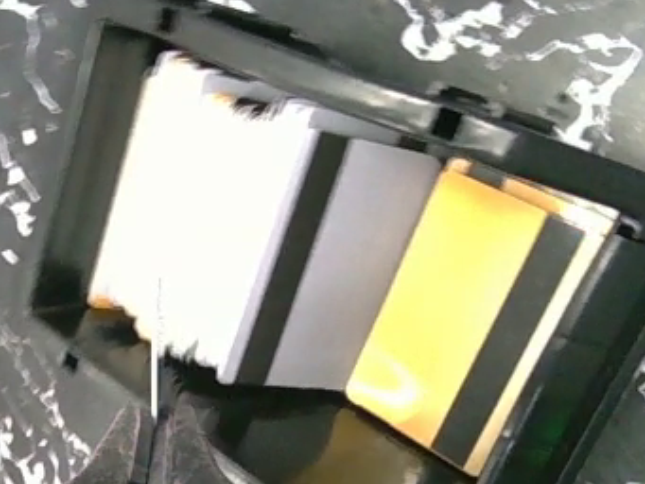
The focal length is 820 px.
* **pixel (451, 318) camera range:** 271 mm
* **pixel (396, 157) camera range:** 259 mm
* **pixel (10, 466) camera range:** 396 mm
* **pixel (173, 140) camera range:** 265 mm
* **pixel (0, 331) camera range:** 395 mm
